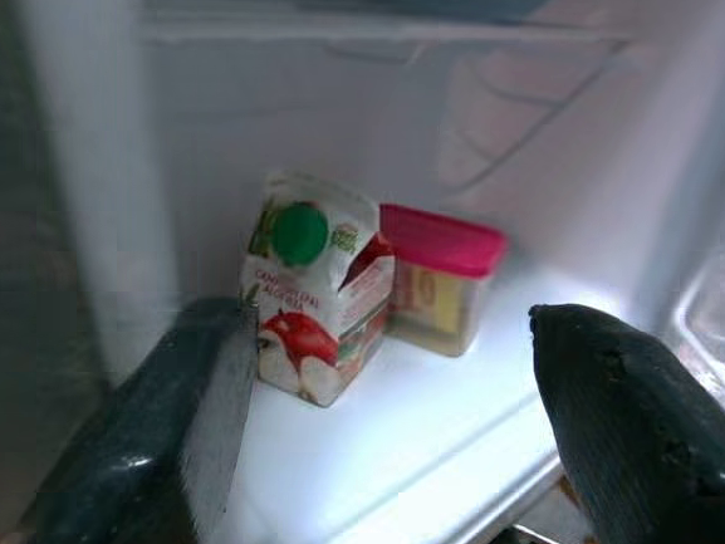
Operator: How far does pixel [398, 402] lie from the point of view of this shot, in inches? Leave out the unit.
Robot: 11.4
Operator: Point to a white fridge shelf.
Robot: [434, 410]
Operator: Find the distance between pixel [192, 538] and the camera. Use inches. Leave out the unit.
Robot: 2.5
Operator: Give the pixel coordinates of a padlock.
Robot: Padlock not visible.
